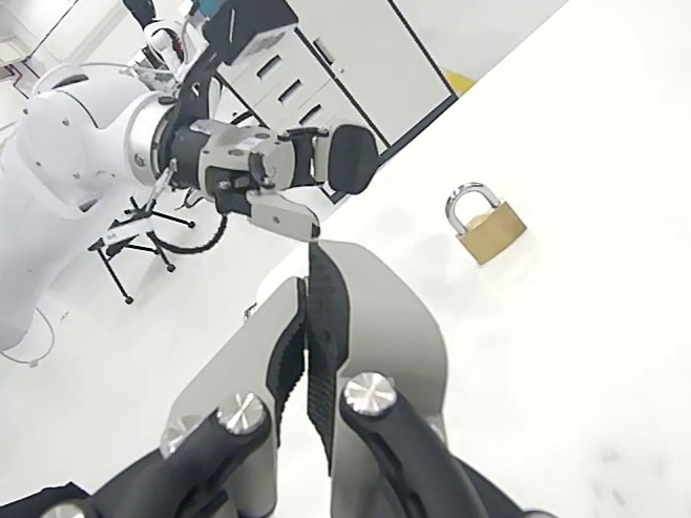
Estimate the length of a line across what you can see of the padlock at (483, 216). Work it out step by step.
True size ≈ 3.9 cm
Opposite edges: (459, 236), (502, 202)
Apparent size = √((502 - 459)² + (236 - 202)²) = 55 px
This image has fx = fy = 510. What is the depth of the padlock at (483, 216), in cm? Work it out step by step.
Distance = focal length · true size / apparent size = 510 · 3.9 / 55 = 36.2 cm
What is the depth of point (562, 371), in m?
0.28
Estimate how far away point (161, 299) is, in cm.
351.4
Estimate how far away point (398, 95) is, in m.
2.24
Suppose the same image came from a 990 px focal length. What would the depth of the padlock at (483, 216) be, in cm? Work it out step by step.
Distance = focal length · true size / apparent size = 990 · 3.9 / 55 = 70.2 cm
